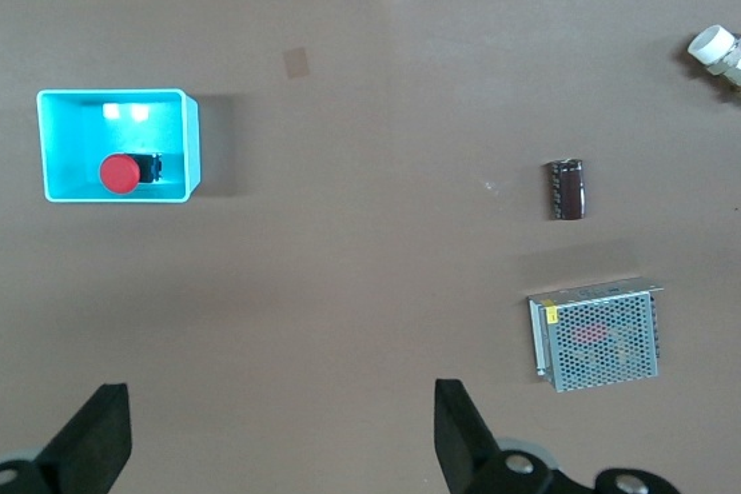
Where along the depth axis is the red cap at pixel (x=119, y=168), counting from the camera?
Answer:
Looks like 19.4 in.
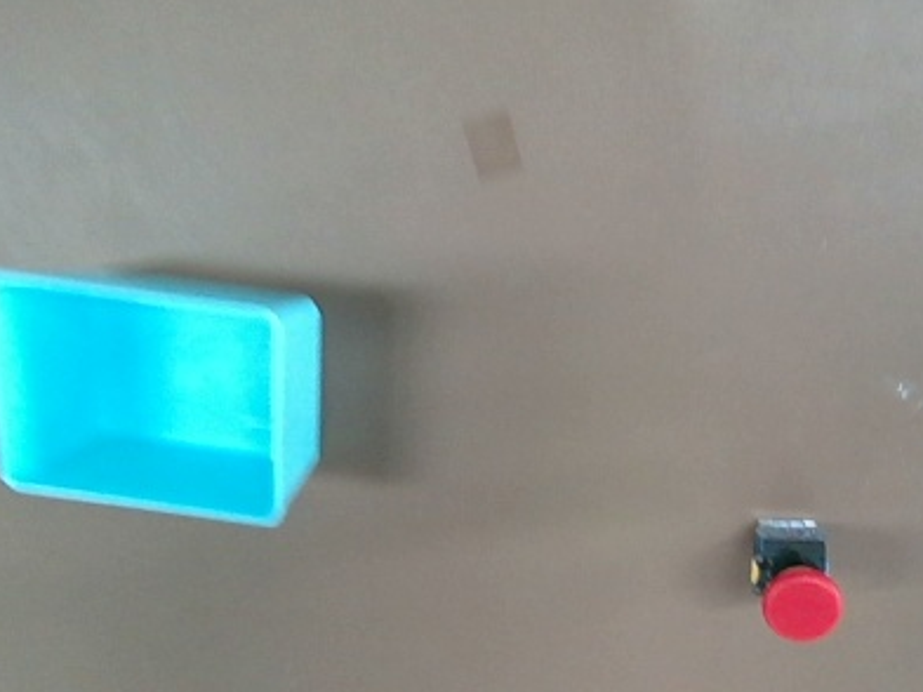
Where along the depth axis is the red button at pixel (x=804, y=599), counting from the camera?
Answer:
Looks like 17.2 in.
